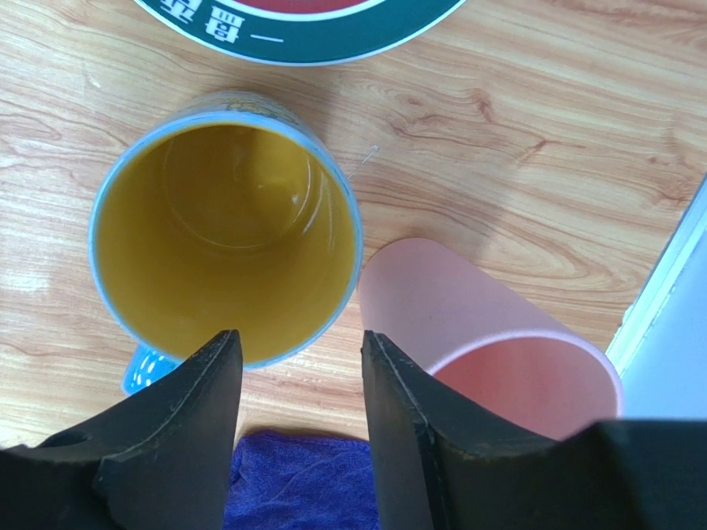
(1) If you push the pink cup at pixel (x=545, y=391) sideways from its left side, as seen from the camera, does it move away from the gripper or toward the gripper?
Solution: away from the gripper
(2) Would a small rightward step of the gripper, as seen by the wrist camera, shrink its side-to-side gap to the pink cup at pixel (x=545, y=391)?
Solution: yes
